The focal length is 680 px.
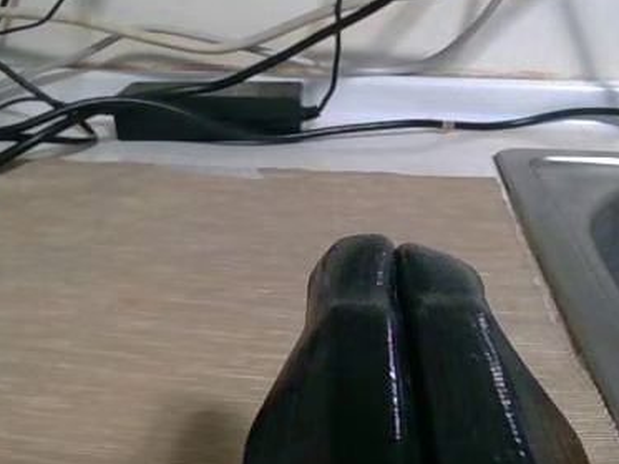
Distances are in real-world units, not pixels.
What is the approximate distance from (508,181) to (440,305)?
1.137 ft

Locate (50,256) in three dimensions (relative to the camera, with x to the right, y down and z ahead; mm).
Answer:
(-119, 11, 314)

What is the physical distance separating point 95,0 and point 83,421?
0.400 m

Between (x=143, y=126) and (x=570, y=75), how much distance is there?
0.320 metres

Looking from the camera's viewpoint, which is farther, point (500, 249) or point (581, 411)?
point (500, 249)

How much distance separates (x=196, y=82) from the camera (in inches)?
20.12

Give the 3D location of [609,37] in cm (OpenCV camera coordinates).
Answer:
(22.3, -14.5, 48.5)

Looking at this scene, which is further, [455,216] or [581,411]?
[455,216]

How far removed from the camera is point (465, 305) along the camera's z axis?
0.075 m

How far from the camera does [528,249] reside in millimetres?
319

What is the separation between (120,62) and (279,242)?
275 mm

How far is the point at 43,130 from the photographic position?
1.392 feet

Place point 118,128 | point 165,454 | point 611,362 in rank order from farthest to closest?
1. point 118,128
2. point 611,362
3. point 165,454

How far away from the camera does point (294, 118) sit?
47.9cm

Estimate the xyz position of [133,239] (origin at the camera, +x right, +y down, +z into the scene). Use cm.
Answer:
(-8.5, 0.4, 32.9)

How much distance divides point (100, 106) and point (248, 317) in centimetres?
25.2

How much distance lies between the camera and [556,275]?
294 millimetres

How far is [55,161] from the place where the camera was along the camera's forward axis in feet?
1.436

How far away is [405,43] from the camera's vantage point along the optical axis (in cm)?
50.5

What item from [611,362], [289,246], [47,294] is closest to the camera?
[611,362]

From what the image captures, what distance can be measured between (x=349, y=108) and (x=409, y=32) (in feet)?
0.240

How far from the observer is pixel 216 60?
19.98 inches
